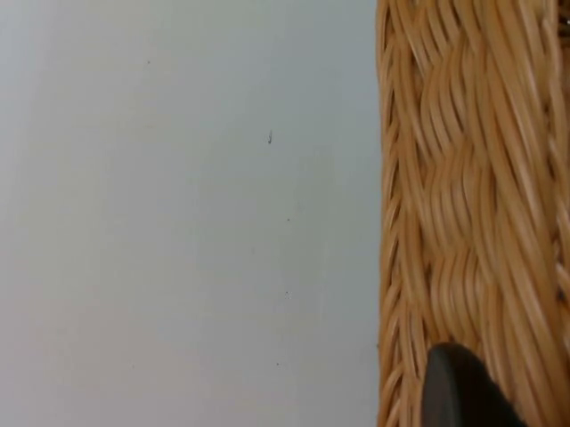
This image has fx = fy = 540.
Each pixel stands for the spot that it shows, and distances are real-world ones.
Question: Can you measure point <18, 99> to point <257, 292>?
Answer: about 13.5 cm

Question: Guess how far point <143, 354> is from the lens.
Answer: about 23.8 cm

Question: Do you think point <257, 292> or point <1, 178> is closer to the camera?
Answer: point <1, 178>

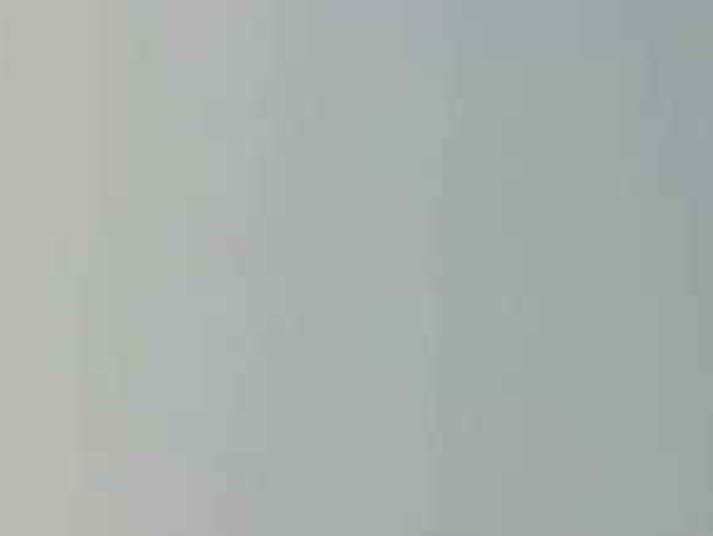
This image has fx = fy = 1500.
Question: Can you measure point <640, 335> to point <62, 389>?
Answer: about 20.1 cm

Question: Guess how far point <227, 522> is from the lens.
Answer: about 47.3 cm

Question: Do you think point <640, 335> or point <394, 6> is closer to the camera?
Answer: point <640, 335>

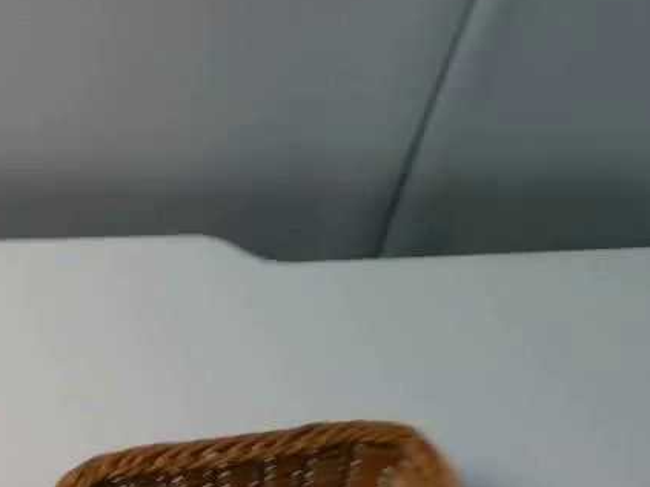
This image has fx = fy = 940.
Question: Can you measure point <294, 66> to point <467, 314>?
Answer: about 20.7 cm

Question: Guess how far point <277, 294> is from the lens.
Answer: about 63.7 cm

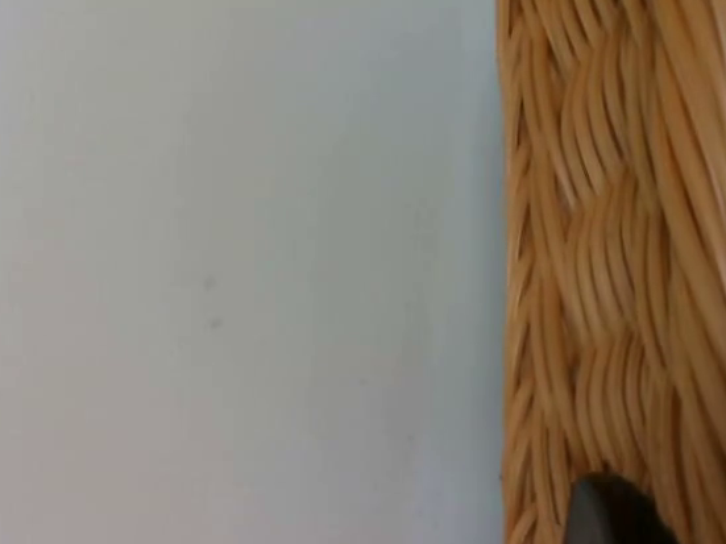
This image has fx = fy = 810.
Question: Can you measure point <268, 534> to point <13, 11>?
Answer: about 15.2 cm

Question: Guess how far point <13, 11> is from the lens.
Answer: about 20.2 cm

